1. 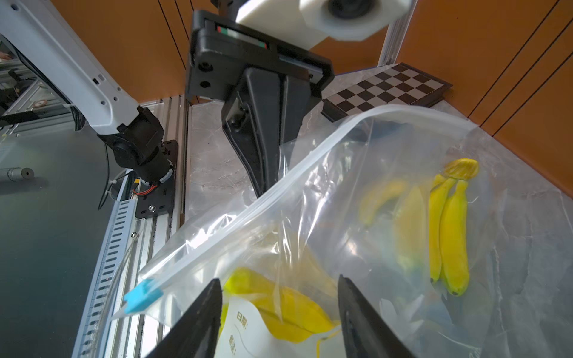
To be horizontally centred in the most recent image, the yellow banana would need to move left.
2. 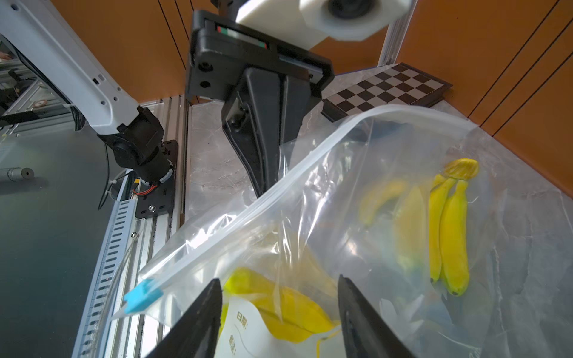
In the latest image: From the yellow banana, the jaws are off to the left as seen in the photo.
